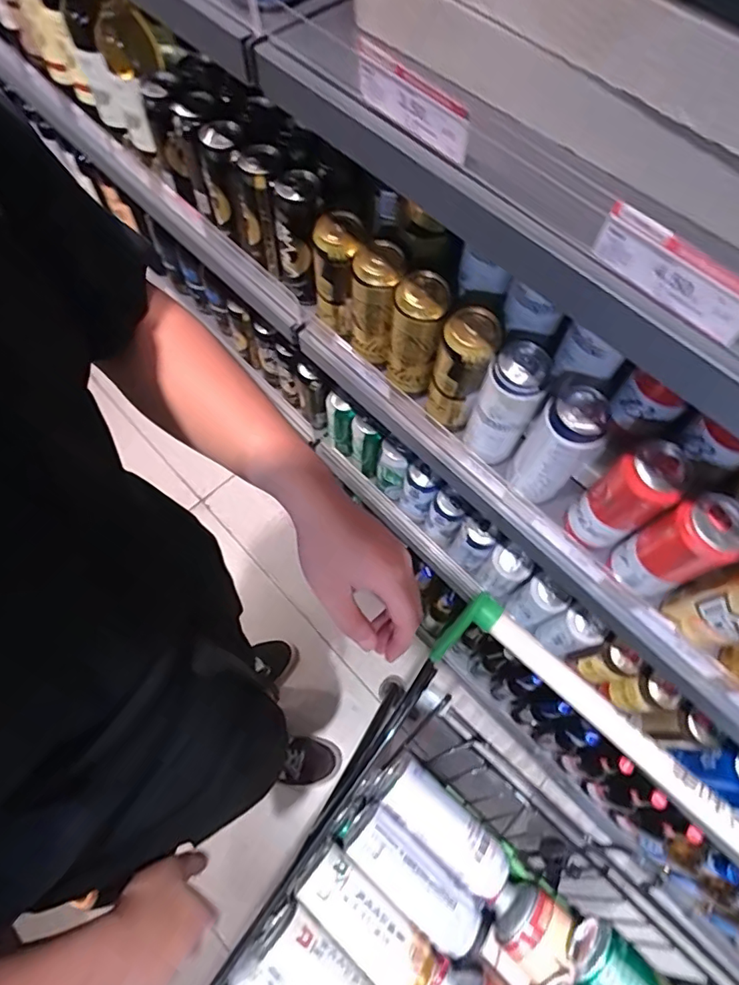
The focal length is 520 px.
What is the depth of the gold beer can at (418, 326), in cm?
63.5
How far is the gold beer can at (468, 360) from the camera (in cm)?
61.9
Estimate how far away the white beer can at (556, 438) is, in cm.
57.3
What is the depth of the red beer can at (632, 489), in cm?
55.4
